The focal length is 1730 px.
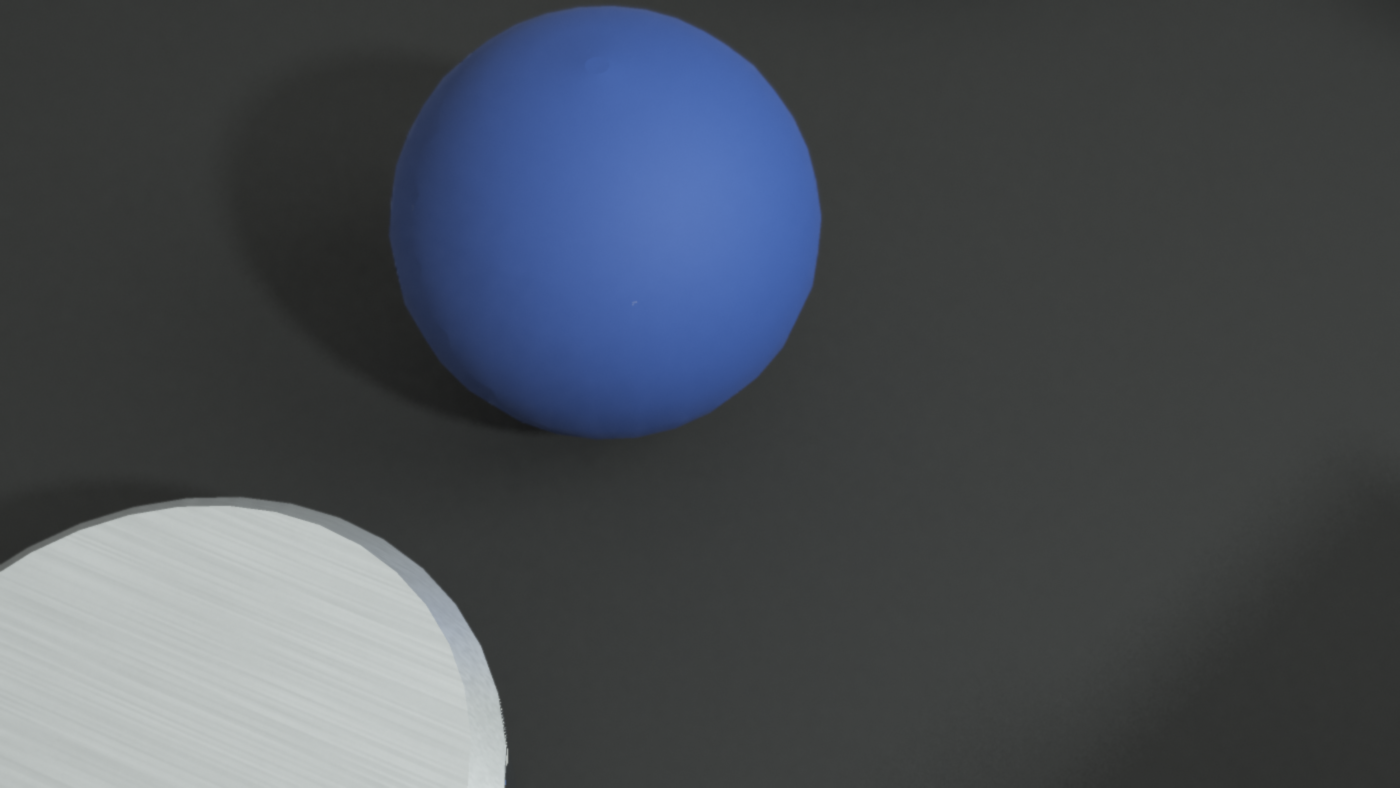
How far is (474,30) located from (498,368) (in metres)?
0.119

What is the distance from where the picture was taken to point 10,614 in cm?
22.7

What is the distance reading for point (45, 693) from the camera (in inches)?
8.67

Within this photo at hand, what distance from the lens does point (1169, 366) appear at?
0.972 feet

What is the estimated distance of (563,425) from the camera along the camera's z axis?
26.0 centimetres

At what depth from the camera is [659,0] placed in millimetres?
351

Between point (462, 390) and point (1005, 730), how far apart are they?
0.106 metres

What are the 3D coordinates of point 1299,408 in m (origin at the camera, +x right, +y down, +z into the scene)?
(0.101, 0.002, 0.291)

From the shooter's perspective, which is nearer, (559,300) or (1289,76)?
(559,300)

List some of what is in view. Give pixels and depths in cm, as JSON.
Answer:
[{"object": "ball", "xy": [605, 222], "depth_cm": 23.7}]

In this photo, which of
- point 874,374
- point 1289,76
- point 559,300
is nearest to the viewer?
point 559,300

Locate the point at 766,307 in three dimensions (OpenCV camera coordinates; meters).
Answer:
(0.010, -0.013, 0.252)

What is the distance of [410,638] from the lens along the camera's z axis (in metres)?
0.225

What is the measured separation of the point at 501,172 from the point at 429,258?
18 mm

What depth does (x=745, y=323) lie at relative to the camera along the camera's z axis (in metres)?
0.250

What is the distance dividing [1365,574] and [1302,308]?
5.4 centimetres

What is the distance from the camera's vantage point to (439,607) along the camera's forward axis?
230 mm

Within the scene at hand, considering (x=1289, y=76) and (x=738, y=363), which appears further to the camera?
(x=1289, y=76)
